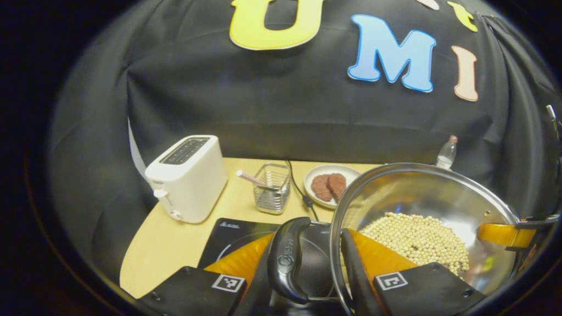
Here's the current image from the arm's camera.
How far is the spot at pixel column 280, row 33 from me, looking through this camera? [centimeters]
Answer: Roughly 43.2 cm
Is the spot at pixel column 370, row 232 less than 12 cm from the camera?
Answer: No
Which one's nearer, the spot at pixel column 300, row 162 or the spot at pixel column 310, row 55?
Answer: The spot at pixel column 310, row 55
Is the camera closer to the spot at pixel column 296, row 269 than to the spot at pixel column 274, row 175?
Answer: Yes
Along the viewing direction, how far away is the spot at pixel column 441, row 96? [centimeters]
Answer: Roughly 43.6 cm
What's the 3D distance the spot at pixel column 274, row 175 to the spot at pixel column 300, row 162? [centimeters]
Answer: Roughly 22.3 cm
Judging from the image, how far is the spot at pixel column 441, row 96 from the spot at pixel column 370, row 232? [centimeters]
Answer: Roughly 70.5 cm
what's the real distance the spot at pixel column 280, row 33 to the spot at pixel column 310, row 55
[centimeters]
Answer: Roughly 13.8 cm
